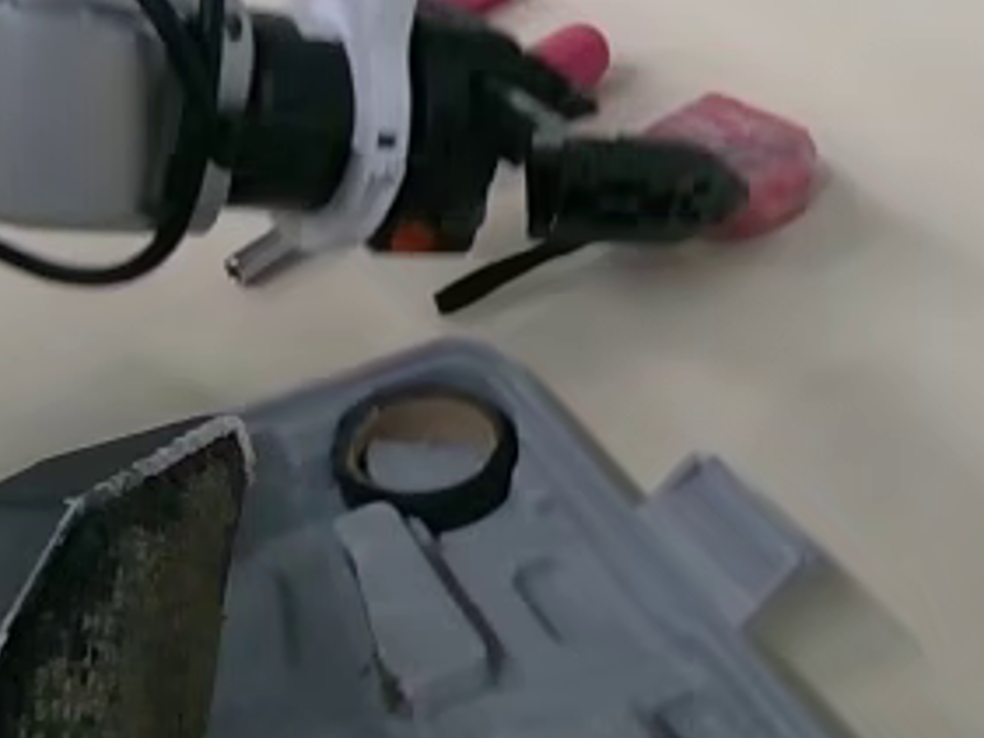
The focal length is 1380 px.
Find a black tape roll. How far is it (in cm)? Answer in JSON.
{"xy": [414, 410], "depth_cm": 35.0}
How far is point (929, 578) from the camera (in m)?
0.314
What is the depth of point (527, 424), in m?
0.352
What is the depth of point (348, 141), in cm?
33.6
